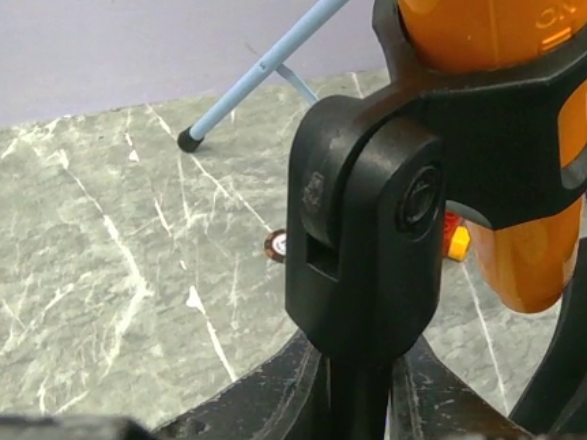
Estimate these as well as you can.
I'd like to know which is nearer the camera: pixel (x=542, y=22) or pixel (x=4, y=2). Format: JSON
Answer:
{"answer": "pixel (x=542, y=22)"}
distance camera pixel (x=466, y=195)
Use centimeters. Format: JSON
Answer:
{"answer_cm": 10.8}
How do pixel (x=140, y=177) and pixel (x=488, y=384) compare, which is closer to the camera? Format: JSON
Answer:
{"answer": "pixel (x=488, y=384)"}
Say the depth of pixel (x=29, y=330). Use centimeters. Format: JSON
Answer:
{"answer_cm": 42.5}
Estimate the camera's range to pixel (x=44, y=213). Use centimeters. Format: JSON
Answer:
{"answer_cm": 51.8}
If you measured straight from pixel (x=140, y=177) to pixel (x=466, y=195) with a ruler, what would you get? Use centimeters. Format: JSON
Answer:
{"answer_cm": 47.9}
